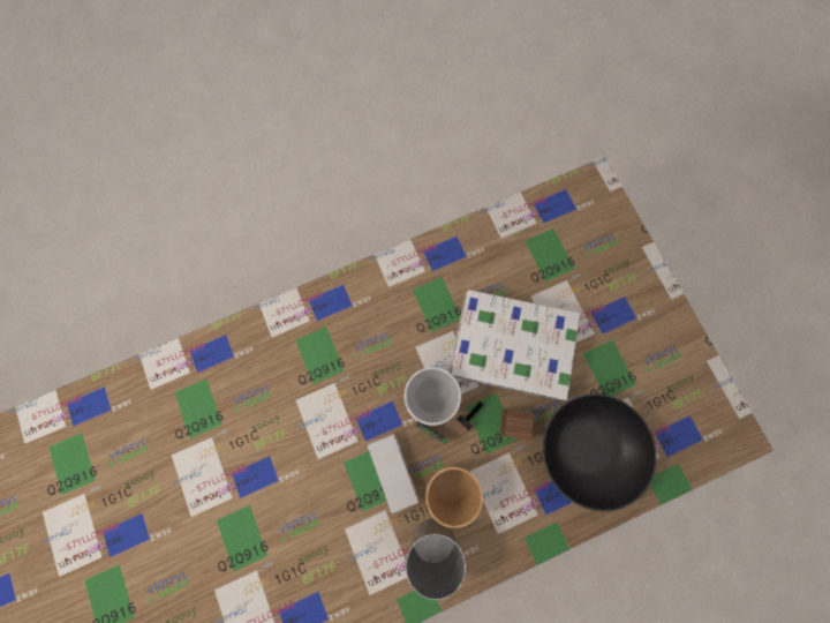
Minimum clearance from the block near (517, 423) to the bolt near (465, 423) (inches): 1.4
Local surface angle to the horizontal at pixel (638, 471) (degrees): 51
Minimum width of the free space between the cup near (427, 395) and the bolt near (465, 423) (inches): 1.0
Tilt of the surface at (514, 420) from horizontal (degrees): 0
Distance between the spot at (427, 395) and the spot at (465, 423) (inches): 3.3
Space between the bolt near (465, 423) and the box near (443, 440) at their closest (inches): 1.4
